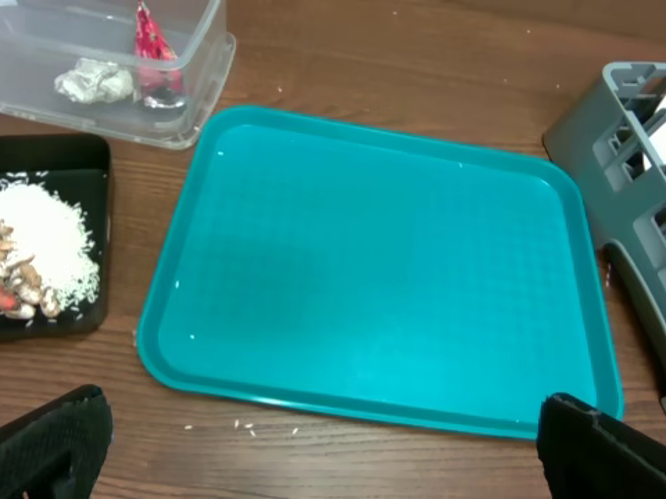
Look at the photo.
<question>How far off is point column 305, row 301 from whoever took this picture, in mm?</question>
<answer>402</answer>
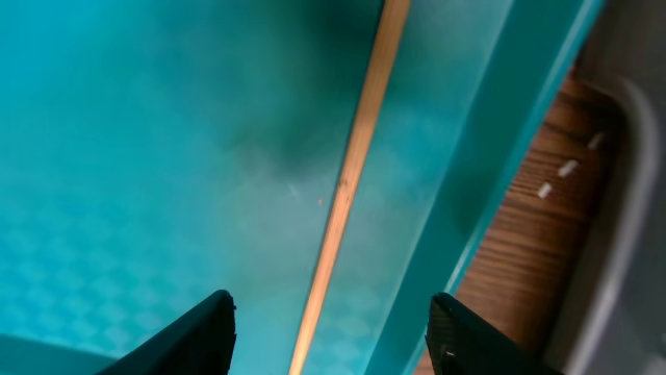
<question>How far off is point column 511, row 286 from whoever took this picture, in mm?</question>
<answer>140</answer>
